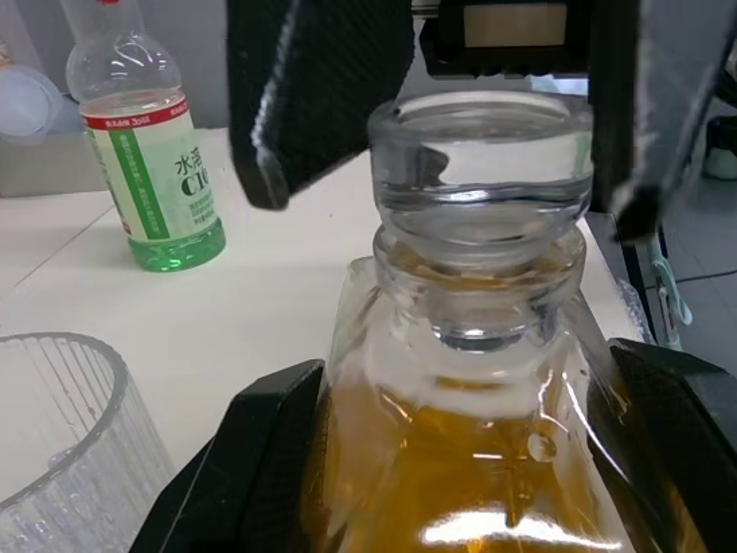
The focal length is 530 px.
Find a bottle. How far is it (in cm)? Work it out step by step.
Location: (124, 77)
Opposite edges: (93, 143), (187, 111)
Apparent size = √((187 − 93)² + (143 − 111)²) = 99 px
Actual size ≈ 5.8 cm
Depth = focal length × actual size / apparent size = 530 × 5.8 / 99 = 31.1 cm
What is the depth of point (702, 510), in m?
0.06
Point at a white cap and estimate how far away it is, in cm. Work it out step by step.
Location: (24, 102)
Opposite edges: (25, 66), (25, 143)
Apparent size = 143 − 66 = 77 px
Actual size ≈ 6.3 cm
Depth = focal length × actual size / apparent size = 530 × 6.3 / 77 = 43.4 cm
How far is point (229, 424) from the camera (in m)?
0.07
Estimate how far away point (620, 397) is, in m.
0.08
